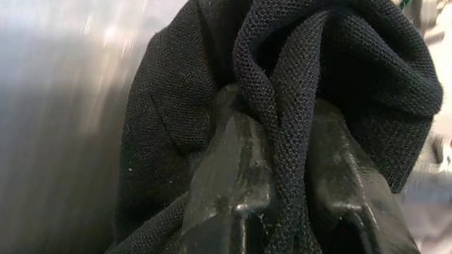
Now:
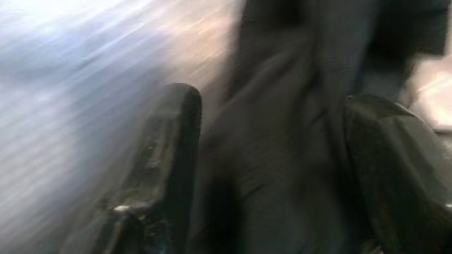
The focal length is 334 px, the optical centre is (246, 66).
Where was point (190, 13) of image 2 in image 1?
[101, 27]
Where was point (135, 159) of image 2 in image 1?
on the gripper
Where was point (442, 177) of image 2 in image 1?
on the gripper
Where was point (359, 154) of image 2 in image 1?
on the gripper
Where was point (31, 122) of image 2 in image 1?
out of view
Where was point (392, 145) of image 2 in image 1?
on the gripper
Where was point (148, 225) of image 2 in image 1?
on the gripper
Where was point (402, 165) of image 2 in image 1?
on the gripper
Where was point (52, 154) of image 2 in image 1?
out of view
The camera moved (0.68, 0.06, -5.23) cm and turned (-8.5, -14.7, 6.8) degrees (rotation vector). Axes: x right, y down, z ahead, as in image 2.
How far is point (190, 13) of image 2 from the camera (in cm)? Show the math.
In image 1: (101, 27)
Lens distortion: small
Corrected for the turn = (101, 27) rotated by (8.5, 14.7, -6.8) degrees = (186, -8)
Parallax in y = -8 − 13 = -21 px
Pixels from centre = -8 − 66 = -74 px
Depth = (focal length × move down − pixels from centre × move ahead) ÷ parallax = (334 × 0.06 − (-74) × (-5.23)) ÷ (-21) = (20.04 − 387.02) ÷ (-21) = -366.98 ÷ (-21) = 17.5 cm
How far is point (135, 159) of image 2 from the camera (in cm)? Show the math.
In image 1: it moves with the camera, so can't triangulate
Depth by eye ≈ 6.4 cm
